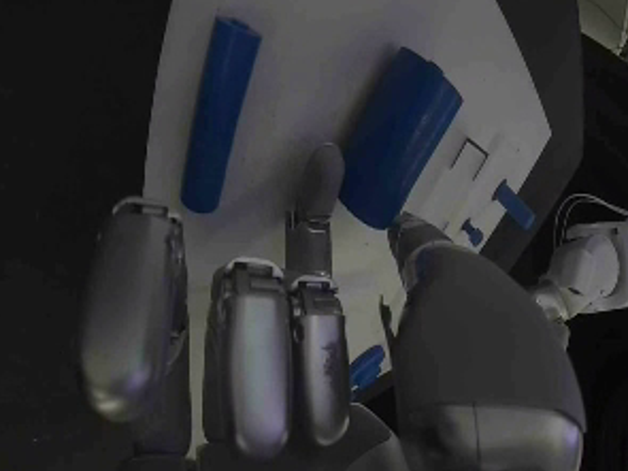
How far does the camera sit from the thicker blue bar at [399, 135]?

Approximately 10.7cm

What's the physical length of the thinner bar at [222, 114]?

Approximately 4.9cm

